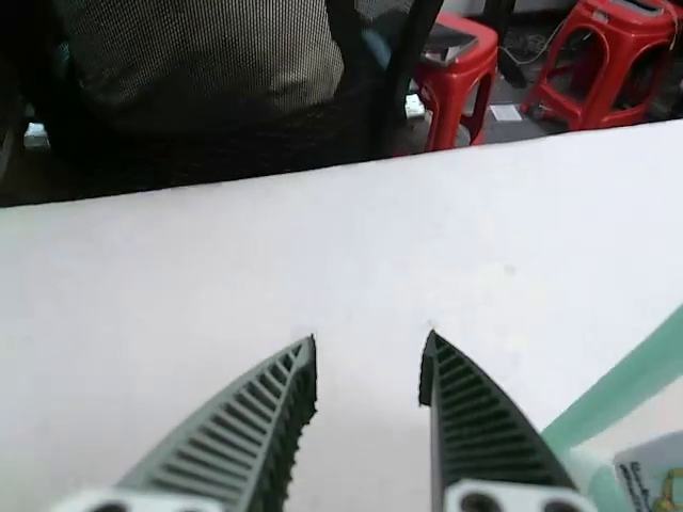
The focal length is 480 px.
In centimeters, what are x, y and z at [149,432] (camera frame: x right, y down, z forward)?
(-8.2, 8.3, 22.2)

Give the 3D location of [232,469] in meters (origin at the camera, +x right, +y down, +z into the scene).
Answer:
(-0.017, 0.038, 0.083)

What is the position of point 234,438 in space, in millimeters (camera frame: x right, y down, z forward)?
(-18, 35, 89)

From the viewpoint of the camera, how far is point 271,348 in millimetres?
245

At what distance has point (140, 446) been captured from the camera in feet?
0.72

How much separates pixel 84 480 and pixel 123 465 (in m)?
0.02

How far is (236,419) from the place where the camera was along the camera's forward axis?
0.09 meters

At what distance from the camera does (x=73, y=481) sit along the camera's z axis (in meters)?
0.21

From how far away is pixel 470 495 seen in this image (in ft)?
0.23

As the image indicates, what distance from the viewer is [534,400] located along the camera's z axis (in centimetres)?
24.2

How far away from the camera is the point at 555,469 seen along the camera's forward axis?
0.08m

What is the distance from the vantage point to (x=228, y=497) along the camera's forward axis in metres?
0.08

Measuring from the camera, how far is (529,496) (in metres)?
0.07
